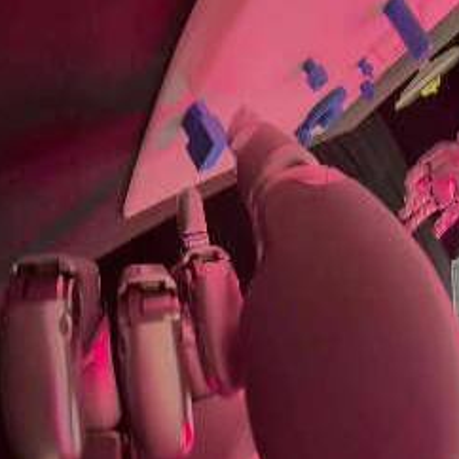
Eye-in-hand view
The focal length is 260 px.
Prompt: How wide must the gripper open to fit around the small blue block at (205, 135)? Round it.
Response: About 2 cm across.

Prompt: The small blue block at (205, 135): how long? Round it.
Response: It comes to about 3 cm.

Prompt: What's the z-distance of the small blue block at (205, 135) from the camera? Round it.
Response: That's 12 cm.

